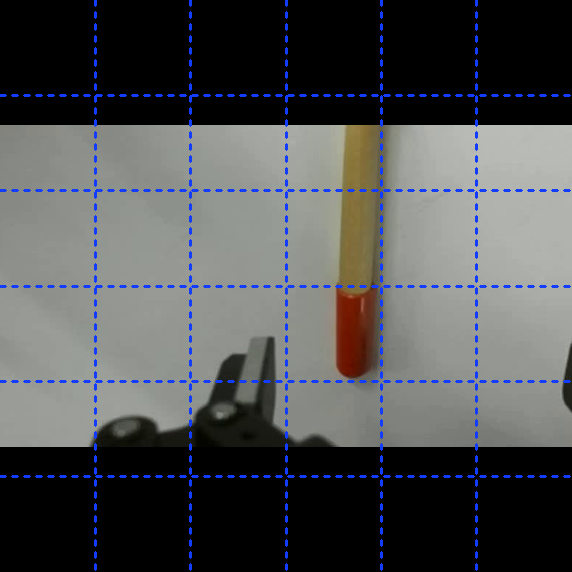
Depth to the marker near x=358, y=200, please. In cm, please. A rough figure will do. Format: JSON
{"value_cm": 19}
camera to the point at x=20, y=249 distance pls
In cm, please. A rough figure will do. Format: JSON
{"value_cm": 25}
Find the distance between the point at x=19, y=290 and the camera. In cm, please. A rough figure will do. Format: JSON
{"value_cm": 26}
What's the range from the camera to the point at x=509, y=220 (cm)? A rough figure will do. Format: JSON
{"value_cm": 20}
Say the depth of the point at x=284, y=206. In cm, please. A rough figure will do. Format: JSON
{"value_cm": 21}
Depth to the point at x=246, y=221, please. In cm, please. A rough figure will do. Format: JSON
{"value_cm": 22}
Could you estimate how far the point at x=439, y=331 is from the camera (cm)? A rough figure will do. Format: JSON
{"value_cm": 23}
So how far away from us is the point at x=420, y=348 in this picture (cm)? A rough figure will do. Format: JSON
{"value_cm": 24}
